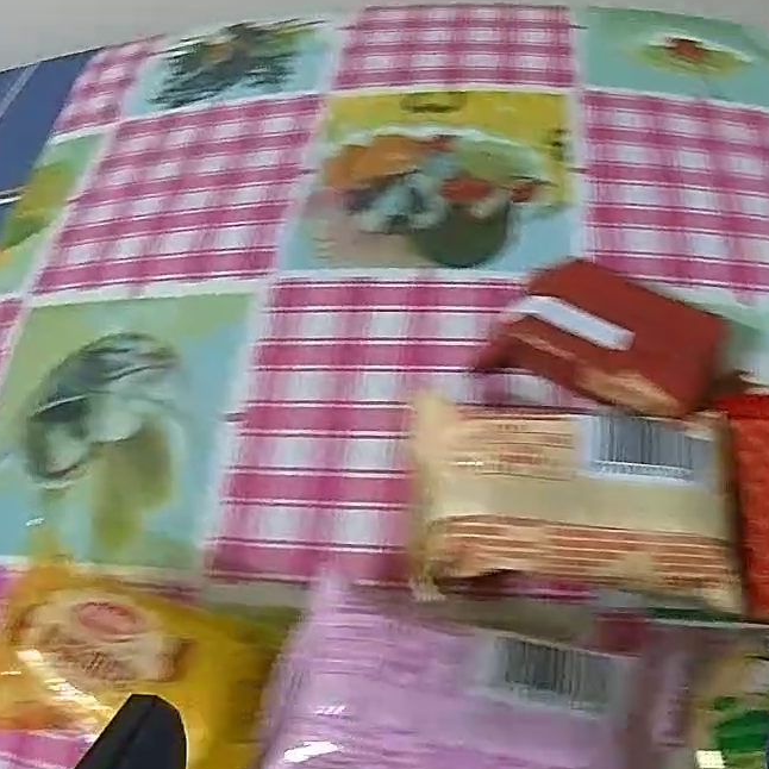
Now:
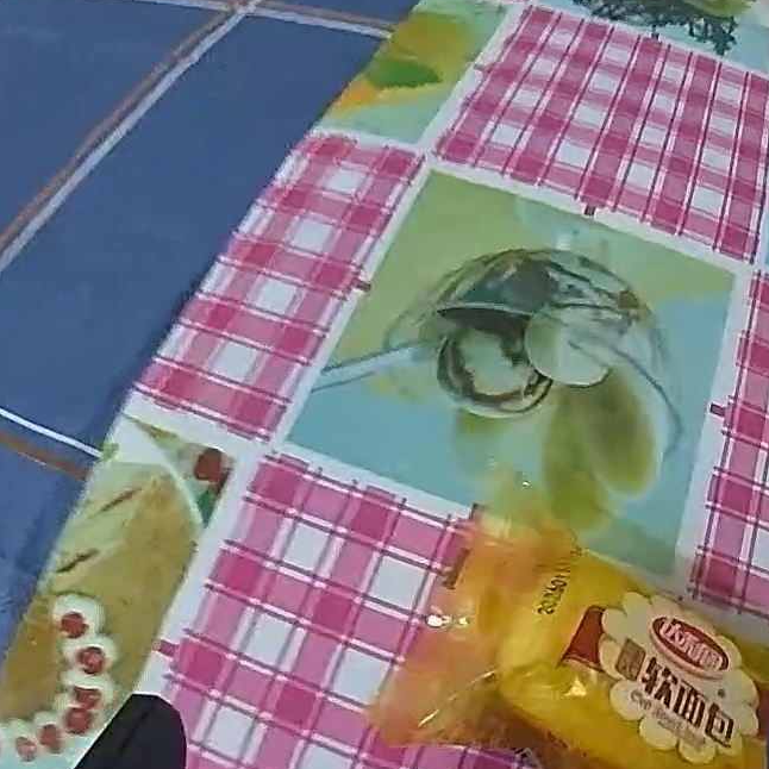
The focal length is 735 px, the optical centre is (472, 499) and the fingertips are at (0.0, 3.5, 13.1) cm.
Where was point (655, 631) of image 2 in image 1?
[76, 613]
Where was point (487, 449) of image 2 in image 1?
[57, 512]
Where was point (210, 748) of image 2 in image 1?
out of view
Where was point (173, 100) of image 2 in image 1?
out of view
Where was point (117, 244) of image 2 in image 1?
out of view
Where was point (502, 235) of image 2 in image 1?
[72, 340]
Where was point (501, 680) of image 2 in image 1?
out of view
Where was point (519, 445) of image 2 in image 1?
[76, 502]
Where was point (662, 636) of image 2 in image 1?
[82, 616]
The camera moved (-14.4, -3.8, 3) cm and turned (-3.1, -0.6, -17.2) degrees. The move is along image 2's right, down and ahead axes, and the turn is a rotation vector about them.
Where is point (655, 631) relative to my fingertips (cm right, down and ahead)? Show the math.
In image 1: (76, 613)
Lens distortion: too large to triangulate
Depth ≈ 14.4 cm
Right of the camera ≈ 3.7 cm
Down from the camera ≈ 2.7 cm
From the fingertips = (right, down, depth) − fingertips = (3.7, 2.7, 14.4) − (0.0, 3.5, 13.1) = (3.7, -0.8, 1.3) cm
Between the fingers? maybe
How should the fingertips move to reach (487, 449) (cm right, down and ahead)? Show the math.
In image 1: (57, 512)
Lens distortion: too large to triangulate
Depth ≈ 20.6 cm
Right of the camera = (x − centre x) × depth ÷ focal length = (487 − 472) × 20.6 ÷ 735 = 0.4 cm
Down from the camera = (y − centre y) × depth ÷ focal length = (449 − 499) × 20.6 ÷ 735 = -1.4 cm
From the fingertips = (right, down, depth) − fingertips = (0.4, -1.4, 20.6) − (0.0, 3.5, 13.1) = (0.4, -4.9, 7.5) cm
Between the fingers? no
